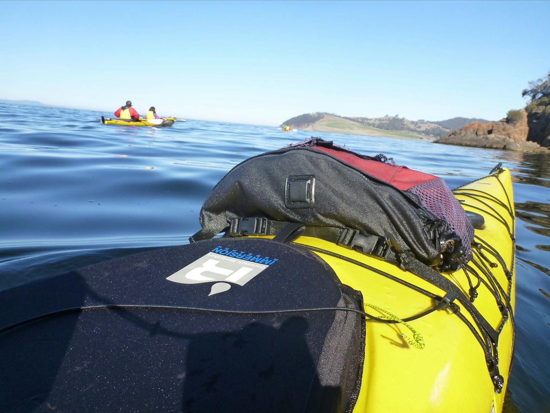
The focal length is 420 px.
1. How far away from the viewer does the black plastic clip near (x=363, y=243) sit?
637 mm.
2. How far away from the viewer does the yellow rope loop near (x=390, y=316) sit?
470 mm.
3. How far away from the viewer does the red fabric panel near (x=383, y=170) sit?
695 mm.
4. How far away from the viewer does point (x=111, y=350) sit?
374 mm.
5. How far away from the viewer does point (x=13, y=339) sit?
372 mm.
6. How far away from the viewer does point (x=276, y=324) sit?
407 mm.
